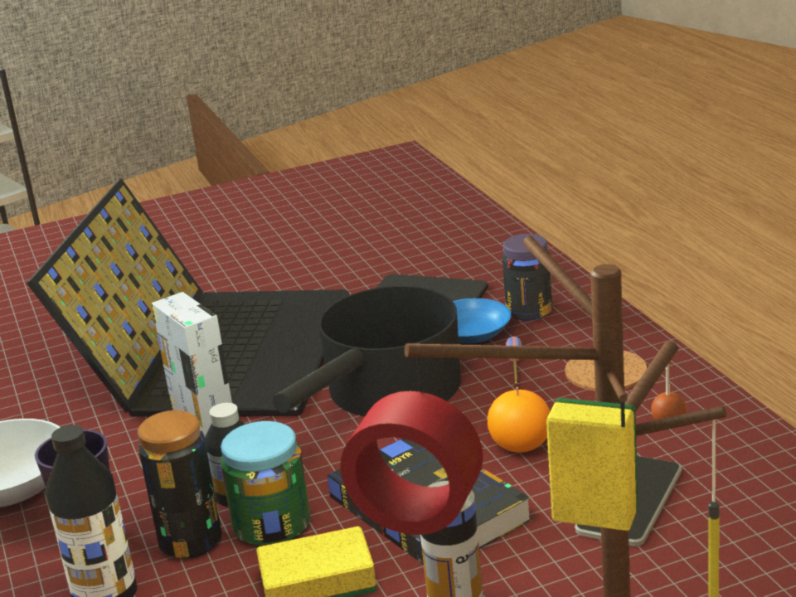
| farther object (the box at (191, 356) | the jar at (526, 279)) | the jar |
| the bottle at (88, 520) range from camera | 4.3 ft |
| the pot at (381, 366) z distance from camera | 5.3 ft |
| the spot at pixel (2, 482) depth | 5.3 ft |
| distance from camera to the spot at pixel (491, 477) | 4.8 ft |
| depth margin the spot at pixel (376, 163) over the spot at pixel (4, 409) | 2.2 ft |
